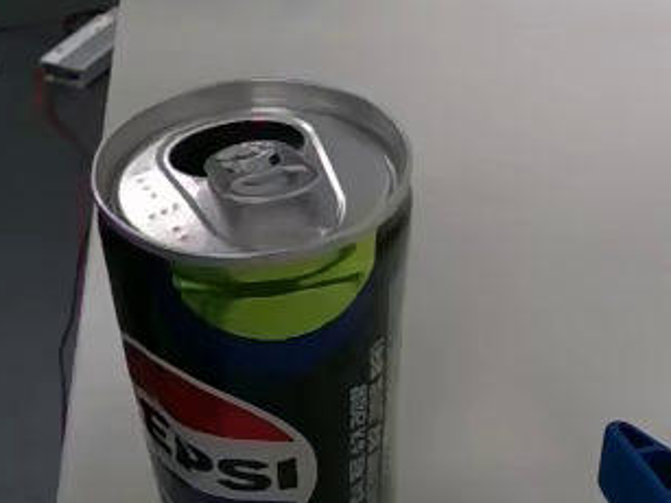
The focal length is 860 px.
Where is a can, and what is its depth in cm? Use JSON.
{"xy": [250, 359], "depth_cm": 13.1}
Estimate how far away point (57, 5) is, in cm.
239.8
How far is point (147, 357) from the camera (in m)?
0.14
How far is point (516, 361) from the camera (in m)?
0.24
